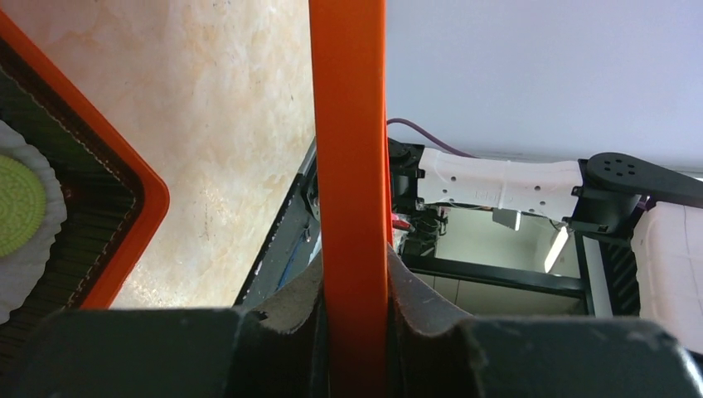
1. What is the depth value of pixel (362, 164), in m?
Depth: 0.080 m.
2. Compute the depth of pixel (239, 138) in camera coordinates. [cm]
The camera is 33.3 cm from pixel (239, 138).
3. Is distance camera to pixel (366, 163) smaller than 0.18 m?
Yes
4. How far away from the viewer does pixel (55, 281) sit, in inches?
Estimated at 6.1 in.
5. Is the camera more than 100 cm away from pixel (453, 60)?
No
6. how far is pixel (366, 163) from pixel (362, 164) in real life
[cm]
About 0.1 cm apart.
